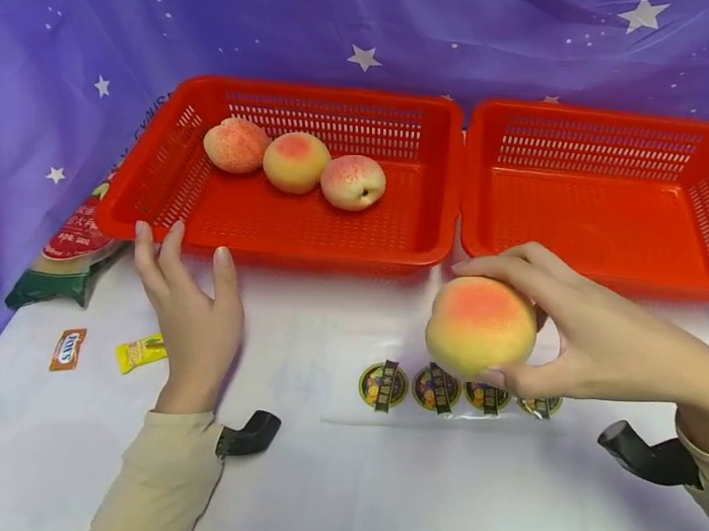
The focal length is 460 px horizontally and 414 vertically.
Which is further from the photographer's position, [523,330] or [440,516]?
[440,516]

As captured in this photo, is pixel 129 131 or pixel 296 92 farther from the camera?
pixel 129 131

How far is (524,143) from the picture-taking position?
0.59m

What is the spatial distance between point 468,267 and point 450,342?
0.06 m

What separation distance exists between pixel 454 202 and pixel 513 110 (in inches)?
7.14

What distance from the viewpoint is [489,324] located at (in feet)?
0.91

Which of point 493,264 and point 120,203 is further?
point 120,203

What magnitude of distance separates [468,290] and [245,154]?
1.295ft

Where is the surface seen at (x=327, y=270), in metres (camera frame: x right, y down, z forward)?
(-0.030, 0.006, 0.555)

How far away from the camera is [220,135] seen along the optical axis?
0.57m

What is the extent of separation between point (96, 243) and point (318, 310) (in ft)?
0.84

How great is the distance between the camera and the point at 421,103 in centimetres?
55.2

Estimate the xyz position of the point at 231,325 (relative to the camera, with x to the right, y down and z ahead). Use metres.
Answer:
(-0.108, 0.058, 0.445)

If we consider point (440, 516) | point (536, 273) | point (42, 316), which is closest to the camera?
point (536, 273)

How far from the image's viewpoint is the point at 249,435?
43.2cm

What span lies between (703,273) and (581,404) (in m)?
0.25

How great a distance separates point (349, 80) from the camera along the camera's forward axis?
1.962ft

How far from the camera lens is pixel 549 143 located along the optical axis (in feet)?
1.91

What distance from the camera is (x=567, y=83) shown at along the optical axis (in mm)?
526

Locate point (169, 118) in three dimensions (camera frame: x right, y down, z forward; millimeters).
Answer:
(-208, -187, 549)

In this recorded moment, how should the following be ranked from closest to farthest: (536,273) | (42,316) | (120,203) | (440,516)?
(536,273)
(440,516)
(120,203)
(42,316)

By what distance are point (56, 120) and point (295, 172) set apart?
256mm

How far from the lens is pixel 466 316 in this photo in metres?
0.28
